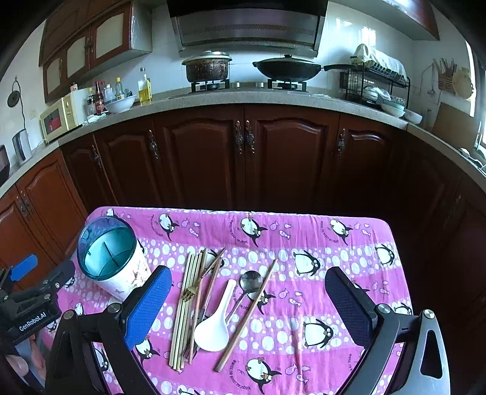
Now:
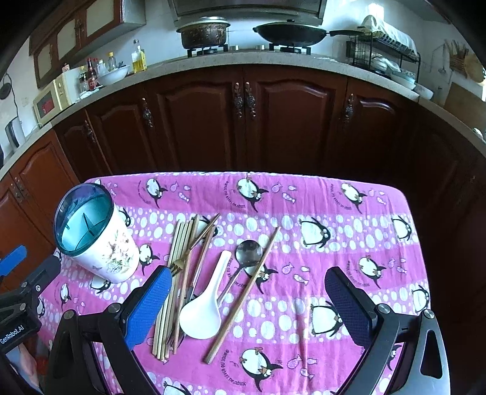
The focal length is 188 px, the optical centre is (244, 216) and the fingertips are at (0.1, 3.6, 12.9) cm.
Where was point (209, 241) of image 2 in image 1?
[217, 271]
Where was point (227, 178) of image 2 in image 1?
[232, 217]
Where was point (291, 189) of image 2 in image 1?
[286, 227]
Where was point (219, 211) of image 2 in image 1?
[225, 246]
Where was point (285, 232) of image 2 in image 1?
[281, 263]
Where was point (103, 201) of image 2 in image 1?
[124, 234]
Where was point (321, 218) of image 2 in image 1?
[312, 251]
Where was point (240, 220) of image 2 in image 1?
[243, 253]
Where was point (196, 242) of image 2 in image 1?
[206, 272]
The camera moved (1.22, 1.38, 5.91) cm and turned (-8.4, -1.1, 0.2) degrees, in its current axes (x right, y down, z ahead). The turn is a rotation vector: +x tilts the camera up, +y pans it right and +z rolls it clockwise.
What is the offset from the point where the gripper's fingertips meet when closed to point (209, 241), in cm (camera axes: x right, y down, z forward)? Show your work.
Same point in image 1: (217, 271)
Lens distortion: too large to triangulate
Depth ≈ 30.5 cm
Right of the camera ≈ -5.8 cm
Down from the camera ≈ 4.2 cm
From the fingertips = (right, down, depth) − fingertips = (-5.8, 4.2, 30.5) − (0.1, 3.6, 12.9) = (-5.9, 0.6, 17.6) cm
If I closed now, would that point be between the fingertips? no
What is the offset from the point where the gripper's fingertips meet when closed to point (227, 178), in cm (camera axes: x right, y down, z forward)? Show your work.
Same point in image 1: (232, 217)
Lens distortion: too large to triangulate
Depth ≈ 33.8 cm
Right of the camera ≈ -3.2 cm
Down from the camera ≈ -6.9 cm
From the fingertips = (right, down, depth) − fingertips = (-3.2, -6.9, 33.8) − (0.1, 3.6, 12.9) = (-3.3, -10.5, 20.9) cm
If I closed now, would that point be between the fingertips? no
